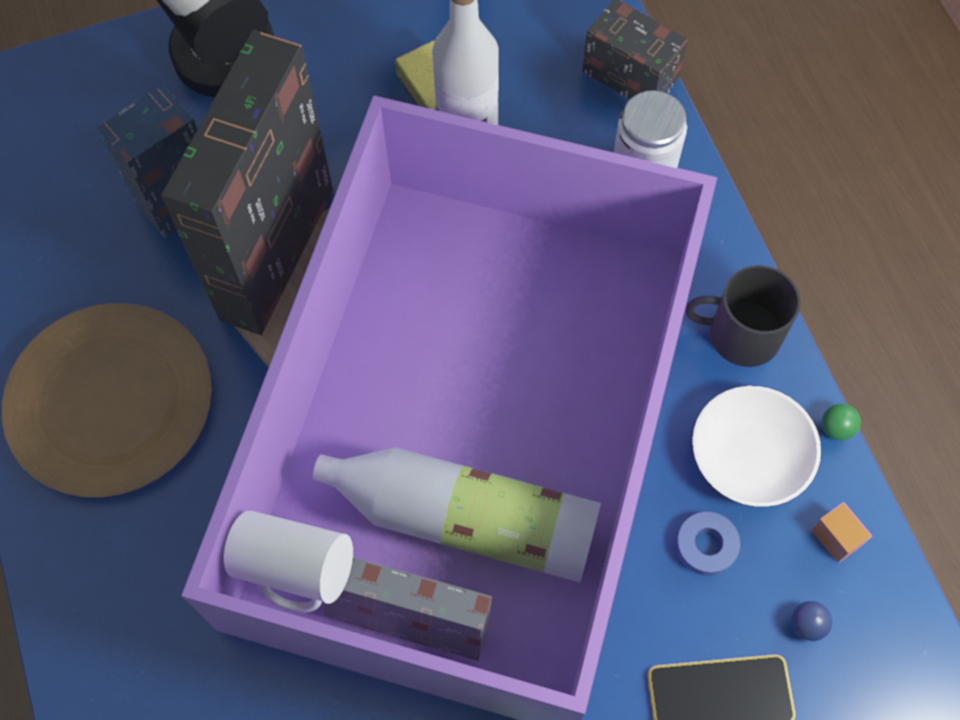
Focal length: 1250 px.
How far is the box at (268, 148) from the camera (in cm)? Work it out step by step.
Actual span ≈ 26.2 cm
Edge pixels: (202, 283), (307, 72)
Span in pixels = √((307 − 202)² + (283 − 72)²) = 236 px
Depth = focal length × actual span / span in pixels = 1250 × 26.2 / 236 = 138.8 cm
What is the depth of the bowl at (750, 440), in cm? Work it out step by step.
Actual span ≈ 14.1 cm
Edge pixels: (711, 401), (801, 491)
Span in pixels = √((801 − 711)² + (491 − 401)²) = 127 px
Depth = focal length × actual span / span in pixels = 1250 × 14.1 / 127 = 138.8 cm
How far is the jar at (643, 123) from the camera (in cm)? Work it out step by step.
Actual span ≈ 8.0 cm
Edge pixels: (619, 118), (685, 133)
Span in pixels = √((685 − 619)² + (133 − 118)²) = 68 px
Depth = focal length × actual span / span in pixels = 1250 × 8.0 / 68 = 147.1 cm
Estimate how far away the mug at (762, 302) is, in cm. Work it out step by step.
Actual span ≈ 11.5 cm
Edge pixels: (713, 344), (790, 280)
Span in pixels = √((790 − 713)² + (344 − 280)²) = 100 px
Depth = focal length × actual span / span in pixels = 1250 × 11.5 / 100 = 143.8 cm
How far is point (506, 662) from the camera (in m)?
1.342
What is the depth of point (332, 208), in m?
1.373
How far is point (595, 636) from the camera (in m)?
1.186
